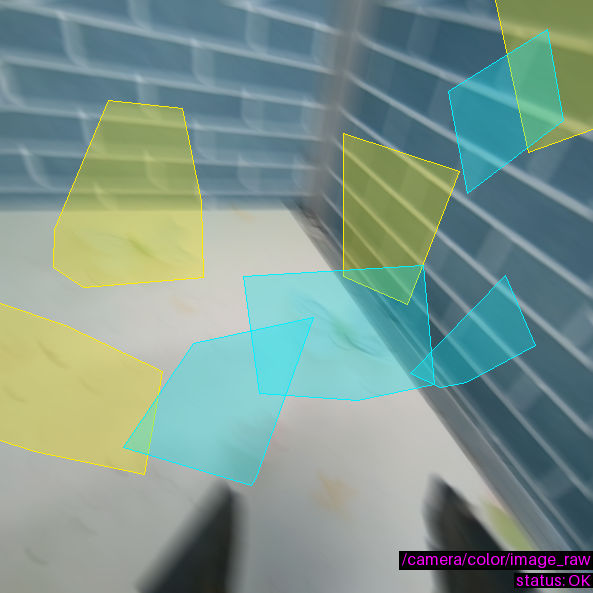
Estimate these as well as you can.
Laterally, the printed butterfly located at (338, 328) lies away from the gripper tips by 1.3cm right.
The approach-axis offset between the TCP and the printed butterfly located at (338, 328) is 24.5cm.
